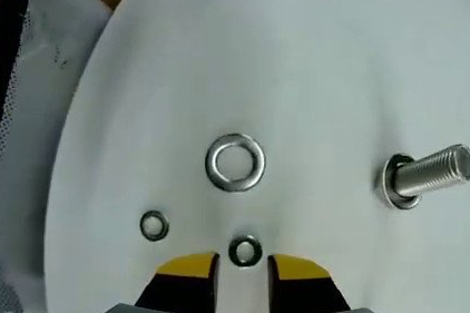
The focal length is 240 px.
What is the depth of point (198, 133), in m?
0.145
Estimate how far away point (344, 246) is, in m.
0.122
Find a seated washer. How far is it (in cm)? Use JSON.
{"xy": [388, 184], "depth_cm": 11.8}
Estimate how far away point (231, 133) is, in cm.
14.4
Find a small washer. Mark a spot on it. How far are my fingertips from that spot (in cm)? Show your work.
Where the fingertips would meet: pixel (241, 260), depth ≈ 12.5 cm
Small washer: pixel (246, 250), depth ≈ 12.5 cm
Ahead = object depth − fingertip depth = 12.5 − 12.5 = 0.0 cm
Right of the fingertips ≈ 0.3 cm
Down from the fingertips ≈ -0.7 cm
Distance = √(ahead² + right² + down²) = √(0.0² + 0.3² + (-0.7)²) = 0.8 cm
